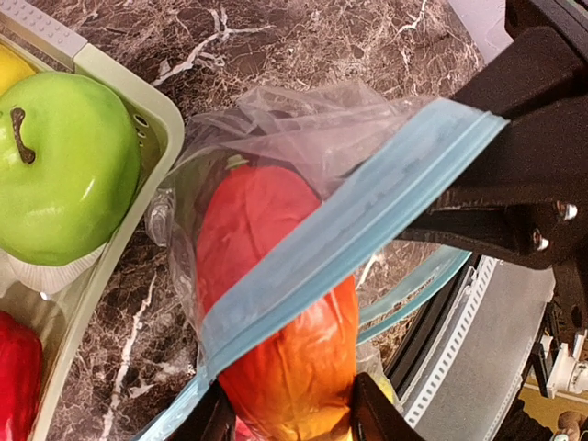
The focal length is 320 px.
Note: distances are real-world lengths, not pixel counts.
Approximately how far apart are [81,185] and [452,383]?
47.6 cm

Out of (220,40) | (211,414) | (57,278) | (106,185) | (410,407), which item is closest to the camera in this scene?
(211,414)

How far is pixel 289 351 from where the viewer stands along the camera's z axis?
0.225ft

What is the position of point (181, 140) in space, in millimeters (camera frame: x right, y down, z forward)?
(-44, -34, 124)

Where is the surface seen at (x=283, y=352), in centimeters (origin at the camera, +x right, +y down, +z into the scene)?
(-0.1, 3.0, 6.8)

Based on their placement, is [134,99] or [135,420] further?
[135,420]

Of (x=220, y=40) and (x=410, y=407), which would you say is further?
(x=410, y=407)

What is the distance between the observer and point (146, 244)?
0.192 m

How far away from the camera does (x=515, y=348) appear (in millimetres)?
486

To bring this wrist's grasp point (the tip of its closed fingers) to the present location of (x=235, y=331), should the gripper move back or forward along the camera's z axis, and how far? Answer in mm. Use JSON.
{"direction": "back", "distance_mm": 26}

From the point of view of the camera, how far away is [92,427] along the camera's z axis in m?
0.166

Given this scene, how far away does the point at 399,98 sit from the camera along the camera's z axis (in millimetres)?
305

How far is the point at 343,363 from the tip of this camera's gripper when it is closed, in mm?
26

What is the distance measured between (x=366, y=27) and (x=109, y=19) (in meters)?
0.250

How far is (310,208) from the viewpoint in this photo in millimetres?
75

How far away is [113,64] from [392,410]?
0.157 m

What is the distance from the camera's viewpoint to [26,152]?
0.079 metres

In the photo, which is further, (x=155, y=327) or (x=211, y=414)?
(x=155, y=327)

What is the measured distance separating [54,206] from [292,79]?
0.696 feet

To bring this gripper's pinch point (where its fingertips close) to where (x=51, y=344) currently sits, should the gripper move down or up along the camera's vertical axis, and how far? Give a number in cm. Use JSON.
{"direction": "down", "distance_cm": 2.7}

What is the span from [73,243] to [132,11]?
0.627 feet

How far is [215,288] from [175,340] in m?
0.157

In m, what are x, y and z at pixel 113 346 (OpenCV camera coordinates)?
(-0.116, 0.084, 0.179)

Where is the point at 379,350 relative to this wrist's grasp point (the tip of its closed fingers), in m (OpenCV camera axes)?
(0.092, 0.076, 0.198)

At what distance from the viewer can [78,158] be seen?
86mm

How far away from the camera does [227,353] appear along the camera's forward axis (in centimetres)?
6.9

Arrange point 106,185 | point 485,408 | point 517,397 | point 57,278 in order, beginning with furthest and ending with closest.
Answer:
point 517,397 > point 485,408 > point 57,278 > point 106,185
